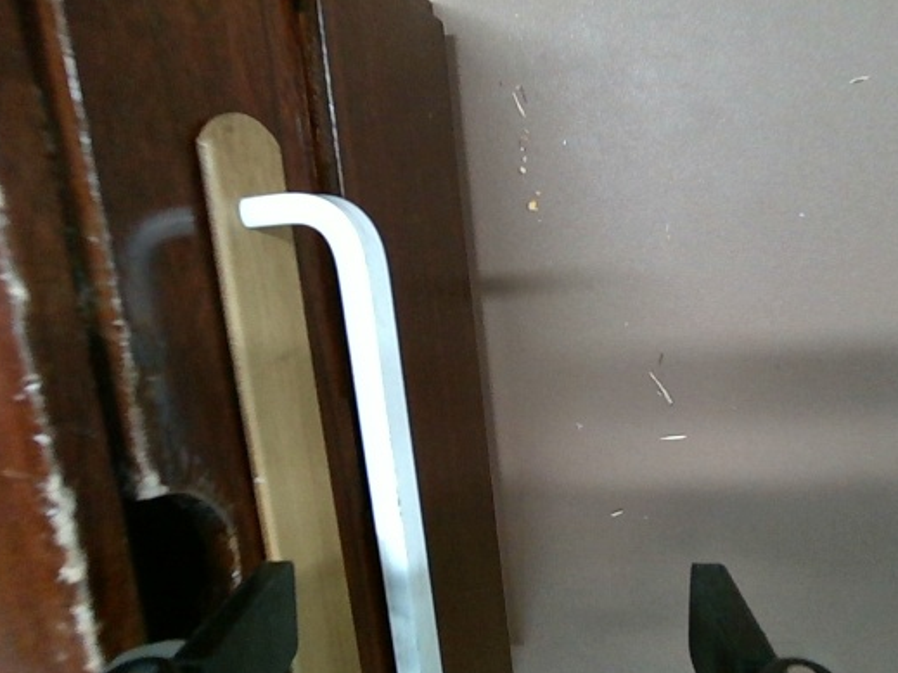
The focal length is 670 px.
[request] For the handle, what's the left/right correction for the gripper?
[reply] 33mm to the left to line up with the handle.
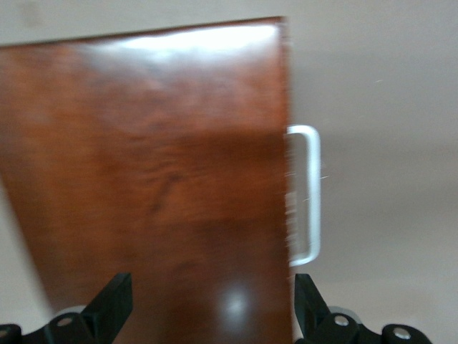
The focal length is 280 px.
[request] For the handle, what's the left/right correction for the gripper?
[reply] 131mm to the right to line up with the handle.
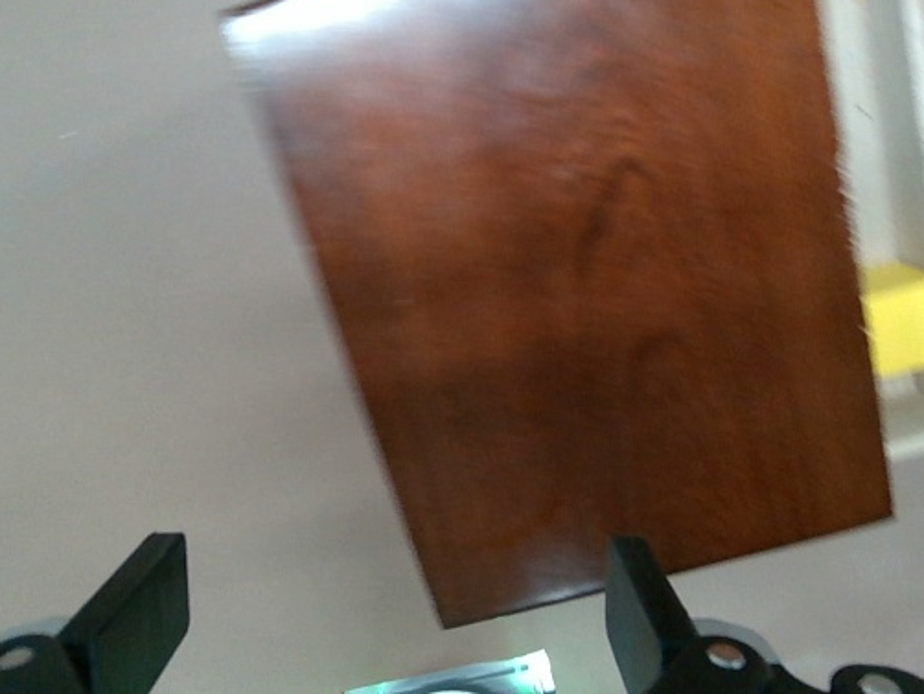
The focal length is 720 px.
[request] For the yellow block, what's the left/right correction for the gripper?
[reply] 268mm to the right to line up with the yellow block.
